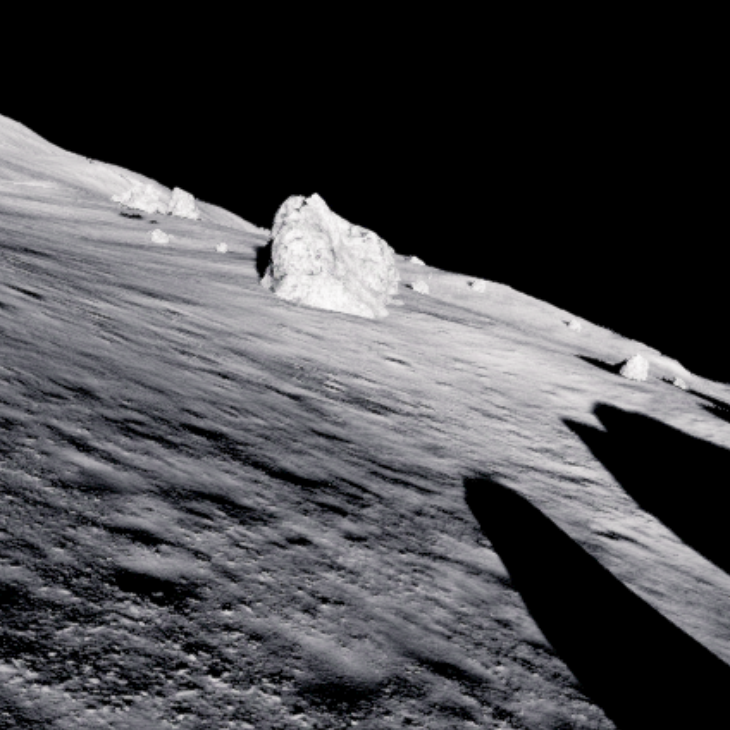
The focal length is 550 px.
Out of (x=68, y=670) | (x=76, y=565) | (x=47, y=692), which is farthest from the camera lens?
(x=76, y=565)

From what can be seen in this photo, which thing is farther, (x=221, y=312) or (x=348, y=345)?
(x=348, y=345)

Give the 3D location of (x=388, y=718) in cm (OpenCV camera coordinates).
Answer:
(22, 328, 481)

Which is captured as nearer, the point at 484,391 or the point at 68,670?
the point at 68,670

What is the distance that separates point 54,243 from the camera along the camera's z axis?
37.5 meters

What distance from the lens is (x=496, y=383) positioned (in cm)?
3083

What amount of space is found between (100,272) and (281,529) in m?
23.1

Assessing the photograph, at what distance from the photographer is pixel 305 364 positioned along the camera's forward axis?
22348 millimetres

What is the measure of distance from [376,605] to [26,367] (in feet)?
26.2

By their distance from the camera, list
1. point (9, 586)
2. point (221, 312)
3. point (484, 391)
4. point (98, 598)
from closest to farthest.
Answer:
point (9, 586) → point (98, 598) → point (221, 312) → point (484, 391)

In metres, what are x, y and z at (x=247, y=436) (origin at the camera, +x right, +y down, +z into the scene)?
(-2.56, 1.60, 11.93)

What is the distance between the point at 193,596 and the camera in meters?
5.51

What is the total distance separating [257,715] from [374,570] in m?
3.87

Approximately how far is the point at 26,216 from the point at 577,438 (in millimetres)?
58505

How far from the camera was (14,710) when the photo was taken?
339cm

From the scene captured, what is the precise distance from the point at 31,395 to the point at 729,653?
45.1ft

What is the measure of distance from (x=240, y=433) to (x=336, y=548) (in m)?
4.61

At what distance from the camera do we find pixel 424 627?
6.84 meters

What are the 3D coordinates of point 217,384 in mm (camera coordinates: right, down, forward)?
(-4017, 607, 15145)

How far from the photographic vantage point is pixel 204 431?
11083 mm

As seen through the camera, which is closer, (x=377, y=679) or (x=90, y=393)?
(x=377, y=679)

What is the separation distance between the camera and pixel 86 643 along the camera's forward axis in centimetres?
425

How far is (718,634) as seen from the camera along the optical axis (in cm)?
1110
